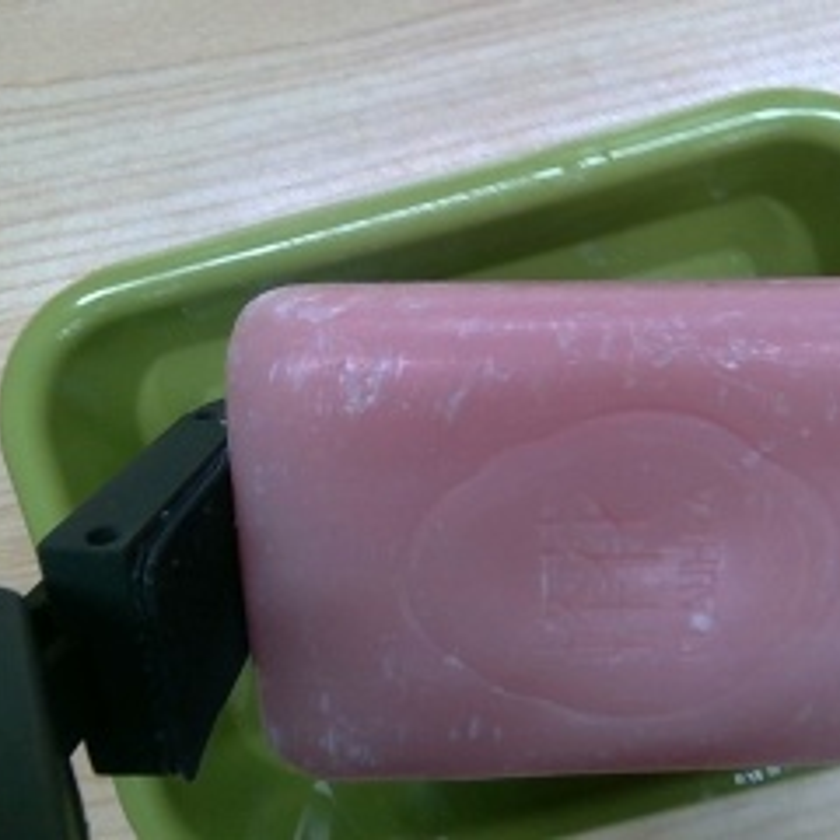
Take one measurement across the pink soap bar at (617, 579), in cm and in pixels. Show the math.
Actual span ~ 4.8 cm
Opposite edges: (615, 286), (619, 772)
Apparent span = sqrt((619 - 615)**2 + (772 - 286)**2) = 486 px
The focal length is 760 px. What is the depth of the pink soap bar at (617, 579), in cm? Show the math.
Depth = focal length * actual span / apparent span = 760 * 4.8 / 486 = 7.5 cm
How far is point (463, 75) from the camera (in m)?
0.13
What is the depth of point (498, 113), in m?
0.13
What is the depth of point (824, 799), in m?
0.14
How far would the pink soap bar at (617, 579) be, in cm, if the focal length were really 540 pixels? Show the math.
Depth = focal length * actual span / apparent span = 540 * 4.8 / 486 = 5.3 cm
